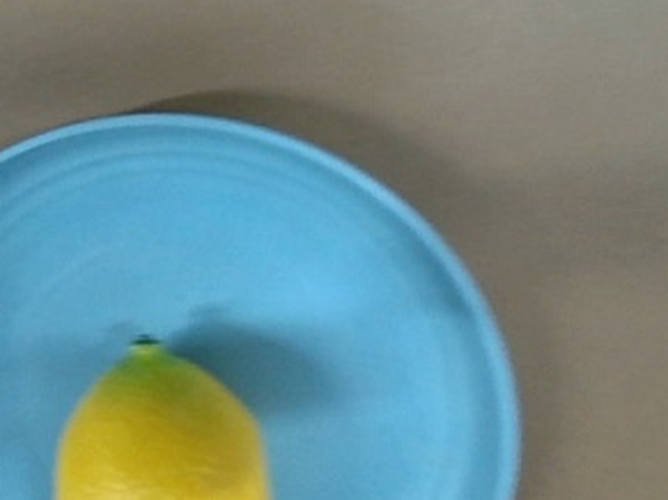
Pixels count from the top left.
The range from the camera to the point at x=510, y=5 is 10in.
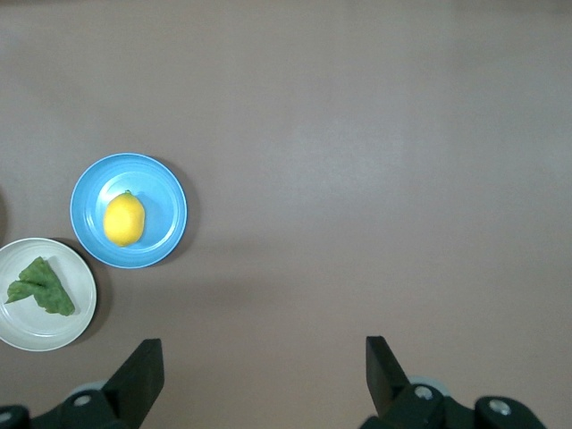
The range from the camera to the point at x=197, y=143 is 24in.
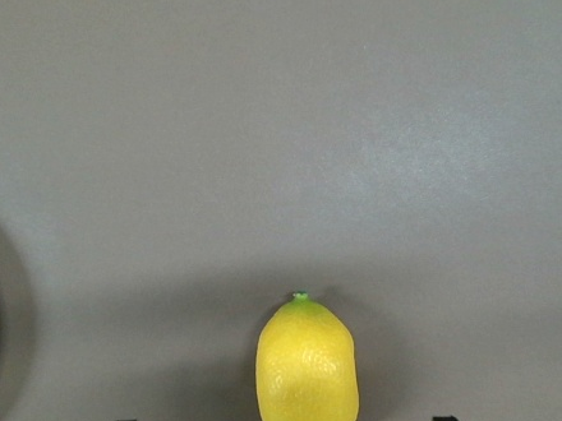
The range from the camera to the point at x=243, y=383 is 13in.
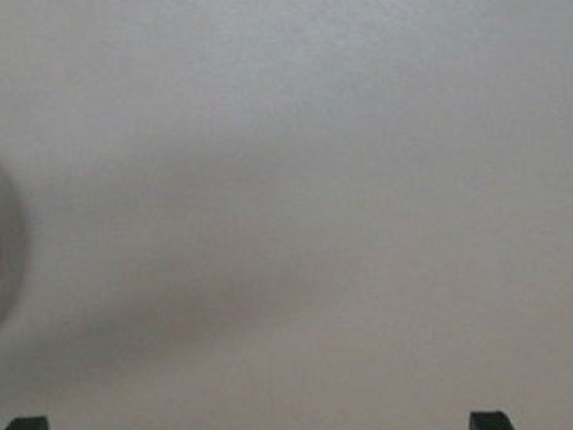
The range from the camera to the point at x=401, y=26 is 20in.
